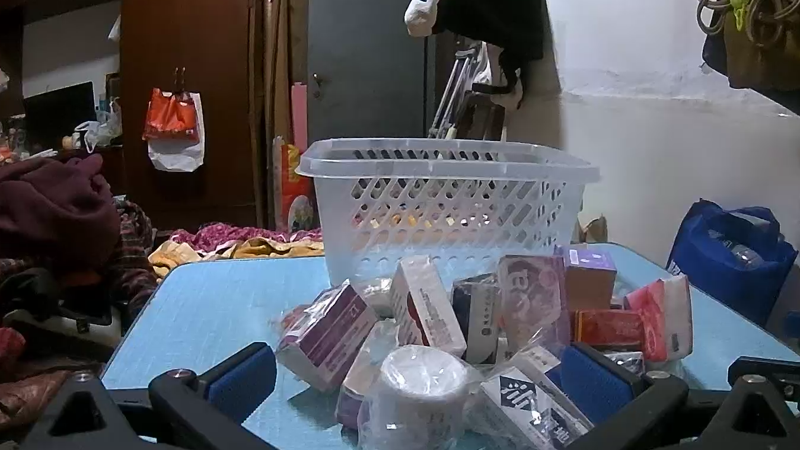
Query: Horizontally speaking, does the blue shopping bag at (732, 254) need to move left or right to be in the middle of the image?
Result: left
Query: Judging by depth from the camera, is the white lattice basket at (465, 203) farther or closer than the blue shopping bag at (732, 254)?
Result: closer
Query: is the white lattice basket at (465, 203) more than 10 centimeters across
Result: Yes
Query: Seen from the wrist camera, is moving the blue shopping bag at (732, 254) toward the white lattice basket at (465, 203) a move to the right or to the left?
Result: left
